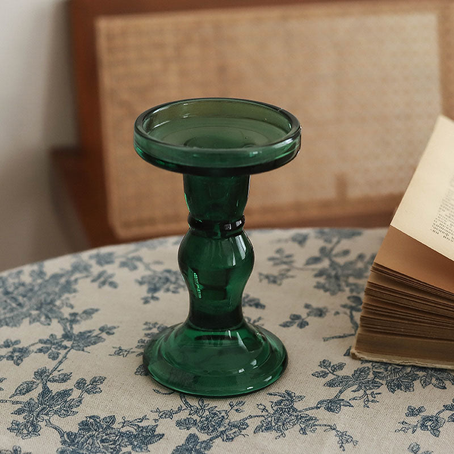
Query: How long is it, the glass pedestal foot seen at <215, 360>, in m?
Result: 0.07 m, roughly.
